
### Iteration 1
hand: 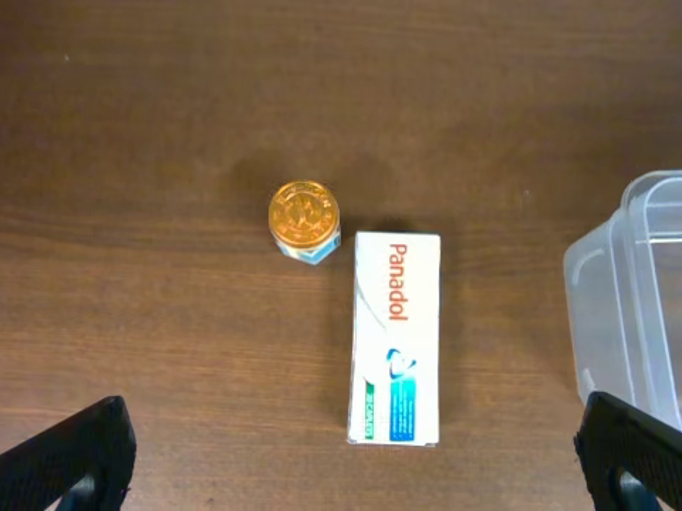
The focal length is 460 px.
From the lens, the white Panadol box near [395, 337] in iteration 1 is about 0.26 metres away.

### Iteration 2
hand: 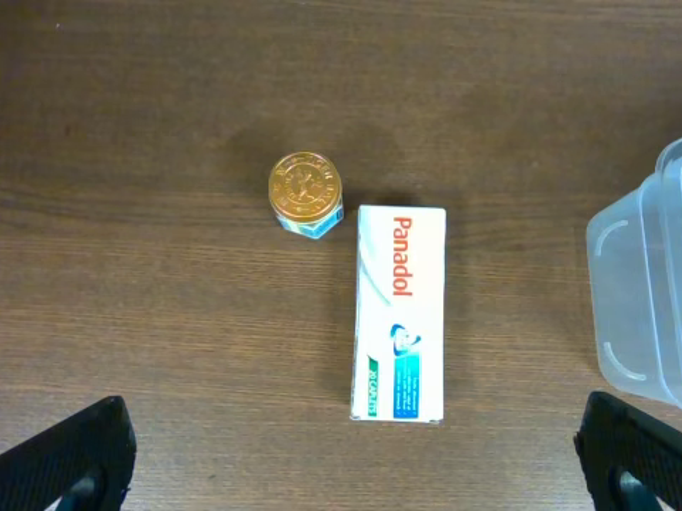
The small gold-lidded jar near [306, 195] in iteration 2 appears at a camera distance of 0.25 metres.
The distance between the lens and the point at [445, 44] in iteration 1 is 0.34 metres.
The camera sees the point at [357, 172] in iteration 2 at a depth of 0.31 metres.
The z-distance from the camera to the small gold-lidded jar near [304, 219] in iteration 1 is 0.26 metres.
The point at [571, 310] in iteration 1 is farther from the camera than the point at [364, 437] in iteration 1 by 0.04 metres.
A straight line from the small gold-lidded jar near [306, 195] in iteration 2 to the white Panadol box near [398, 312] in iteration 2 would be 0.08 metres long.
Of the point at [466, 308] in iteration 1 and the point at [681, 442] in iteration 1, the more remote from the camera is the point at [466, 308] in iteration 1.
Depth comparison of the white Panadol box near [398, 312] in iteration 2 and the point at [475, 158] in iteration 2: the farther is the point at [475, 158] in iteration 2.
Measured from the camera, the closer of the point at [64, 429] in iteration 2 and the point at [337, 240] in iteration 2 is the point at [64, 429] in iteration 2.
